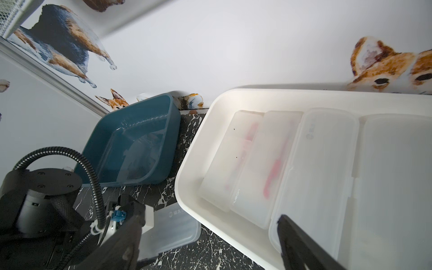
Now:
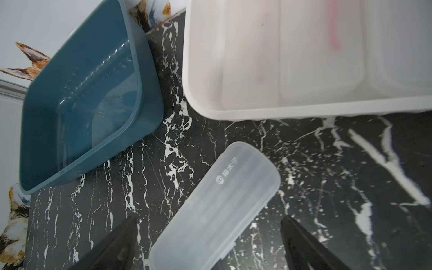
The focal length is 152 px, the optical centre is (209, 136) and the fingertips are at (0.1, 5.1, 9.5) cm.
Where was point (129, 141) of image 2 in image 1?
[141, 184]
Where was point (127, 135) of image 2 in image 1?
[140, 182]
